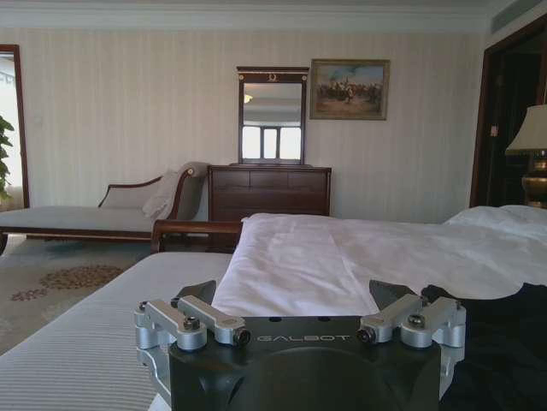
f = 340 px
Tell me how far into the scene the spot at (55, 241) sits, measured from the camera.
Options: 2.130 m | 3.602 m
3.602 m
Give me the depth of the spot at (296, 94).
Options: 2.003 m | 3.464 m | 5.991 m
3.464 m
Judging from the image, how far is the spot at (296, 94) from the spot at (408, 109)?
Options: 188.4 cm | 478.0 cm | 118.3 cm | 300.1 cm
118.3 cm
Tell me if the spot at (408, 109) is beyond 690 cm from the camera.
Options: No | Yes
No
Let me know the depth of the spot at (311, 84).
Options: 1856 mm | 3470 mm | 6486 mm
3470 mm
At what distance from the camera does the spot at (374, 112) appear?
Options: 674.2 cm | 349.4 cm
349.4 cm
